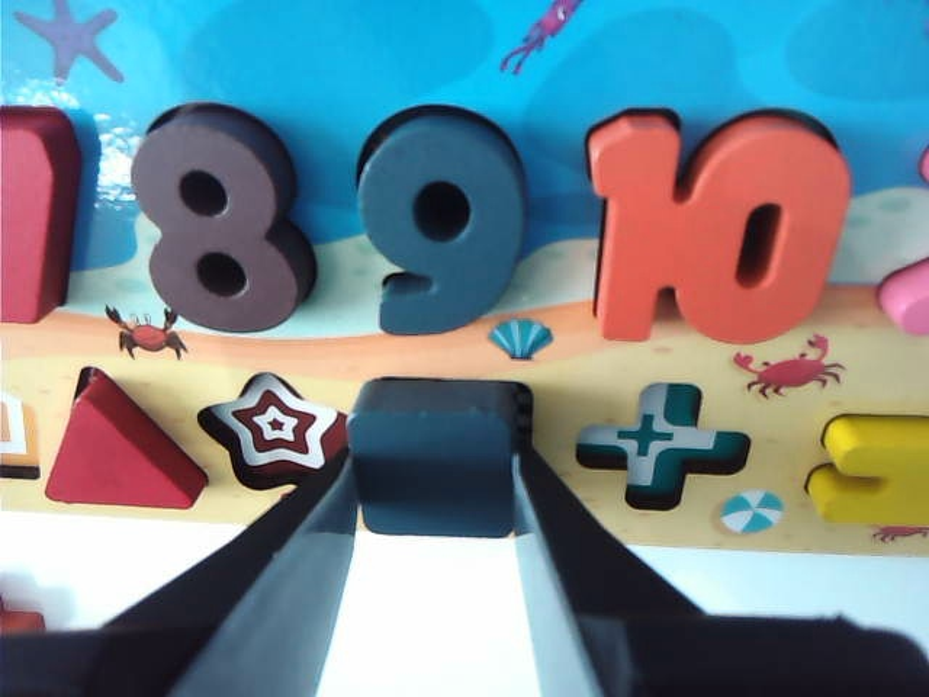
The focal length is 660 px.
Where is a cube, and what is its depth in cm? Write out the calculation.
Location: (430, 471)
Opposite edges: (350, 455), (513, 460)
Span in the image = sqrt((513 - 350)**2 + (460 - 455)**2) = 163 px
Actual span ~ 3.0 cm
Distance = focal length * actual span / span in the image = 660 * 3.0 / 163 = 12.1 cm
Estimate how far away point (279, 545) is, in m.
0.084
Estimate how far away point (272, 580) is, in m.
0.079
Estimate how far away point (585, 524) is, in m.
0.088
